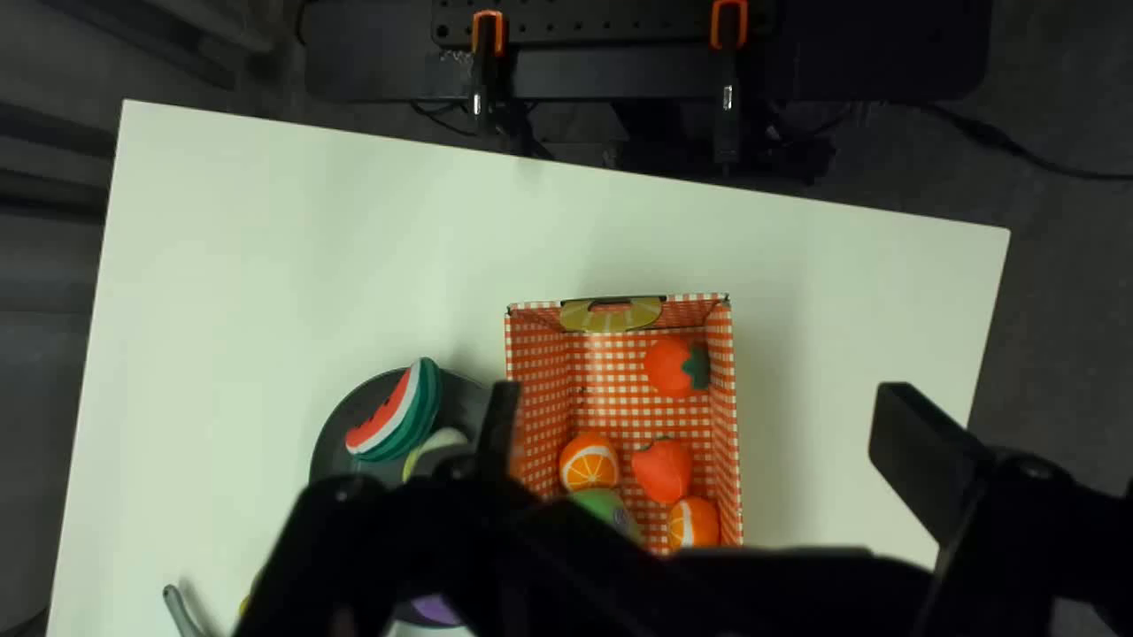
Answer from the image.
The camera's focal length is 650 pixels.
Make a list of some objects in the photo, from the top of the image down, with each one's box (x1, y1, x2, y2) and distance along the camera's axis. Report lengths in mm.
1. red checkered box: [505, 294, 743, 555], 616 mm
2. toy tomato: [644, 336, 709, 398], 540 mm
3. toy watermelon slice: [345, 358, 441, 462], 586 mm
4. black pan: [309, 368, 490, 627], 635 mm
5. toy orange half: [559, 433, 620, 491], 567 mm
6. toy tomato: [631, 438, 692, 505], 548 mm
7. toy orange half: [668, 496, 719, 550], 539 mm

